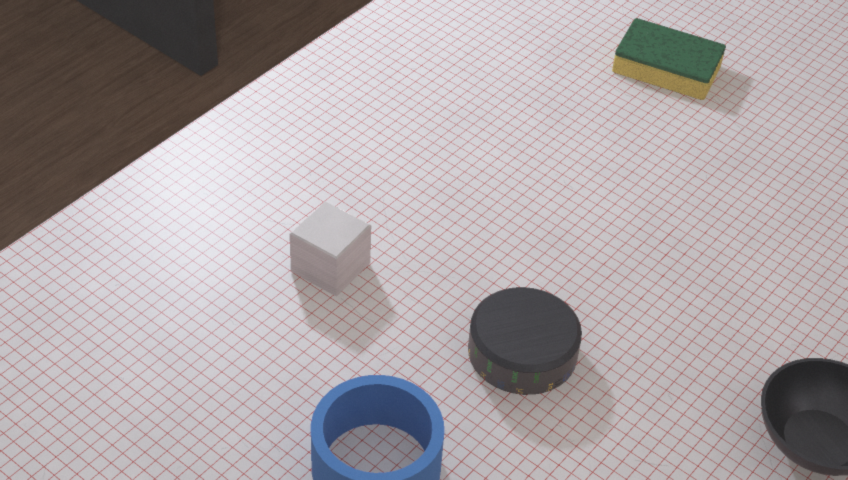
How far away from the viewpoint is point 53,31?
248.1cm

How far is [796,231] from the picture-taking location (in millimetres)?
1195

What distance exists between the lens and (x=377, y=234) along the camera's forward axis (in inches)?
46.06

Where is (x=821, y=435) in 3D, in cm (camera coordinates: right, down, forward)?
(29.5, 14.5, 104.0)

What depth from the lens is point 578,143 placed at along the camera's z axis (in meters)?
1.261

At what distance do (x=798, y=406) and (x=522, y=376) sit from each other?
21.1 cm

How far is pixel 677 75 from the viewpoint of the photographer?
1.304 m

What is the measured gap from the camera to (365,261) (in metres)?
1.136

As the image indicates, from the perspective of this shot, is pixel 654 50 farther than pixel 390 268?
Yes

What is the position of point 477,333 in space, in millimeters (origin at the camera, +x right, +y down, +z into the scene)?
(40, 70, 1054)

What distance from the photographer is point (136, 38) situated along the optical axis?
2478 mm

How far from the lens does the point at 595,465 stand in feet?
3.337

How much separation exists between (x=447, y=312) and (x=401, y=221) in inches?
4.22

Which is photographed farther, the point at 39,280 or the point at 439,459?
the point at 39,280

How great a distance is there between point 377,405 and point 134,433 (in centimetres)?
17.8

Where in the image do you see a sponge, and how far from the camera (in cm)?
[668,58], 131.0 cm

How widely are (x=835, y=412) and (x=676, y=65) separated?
1.283 ft

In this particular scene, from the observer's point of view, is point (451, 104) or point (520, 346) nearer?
point (520, 346)
